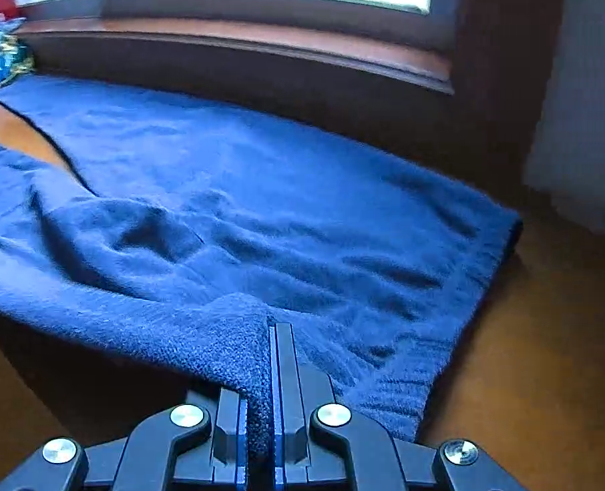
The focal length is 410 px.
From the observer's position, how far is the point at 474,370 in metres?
0.28

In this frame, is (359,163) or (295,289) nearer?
(295,289)

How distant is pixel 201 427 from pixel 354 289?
8.74 inches

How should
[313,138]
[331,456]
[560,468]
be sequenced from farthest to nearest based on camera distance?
[313,138] > [560,468] > [331,456]

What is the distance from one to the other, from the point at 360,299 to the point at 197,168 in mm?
234

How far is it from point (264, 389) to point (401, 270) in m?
0.22

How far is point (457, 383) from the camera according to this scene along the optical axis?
10.85 inches

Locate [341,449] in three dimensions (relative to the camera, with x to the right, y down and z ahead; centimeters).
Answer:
(0.9, 4.1, 7.6)

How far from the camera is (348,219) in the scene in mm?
354

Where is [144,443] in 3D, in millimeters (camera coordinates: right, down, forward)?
(-30, 40, 70)

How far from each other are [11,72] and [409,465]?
102.7 centimetres

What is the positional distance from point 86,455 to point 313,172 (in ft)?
1.21

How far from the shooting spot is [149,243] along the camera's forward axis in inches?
12.16

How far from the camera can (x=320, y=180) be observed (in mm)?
399

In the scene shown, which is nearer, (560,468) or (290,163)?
(560,468)

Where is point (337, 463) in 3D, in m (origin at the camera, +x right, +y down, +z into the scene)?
(0.008, 0.043, 0.073)

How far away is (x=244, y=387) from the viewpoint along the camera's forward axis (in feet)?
0.31

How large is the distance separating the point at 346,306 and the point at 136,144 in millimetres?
341

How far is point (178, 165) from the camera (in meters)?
0.42

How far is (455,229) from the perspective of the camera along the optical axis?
34.6 centimetres

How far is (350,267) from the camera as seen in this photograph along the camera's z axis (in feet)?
1.00

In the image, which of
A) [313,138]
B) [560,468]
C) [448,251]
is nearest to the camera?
[560,468]

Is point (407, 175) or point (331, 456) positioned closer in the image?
point (331, 456)
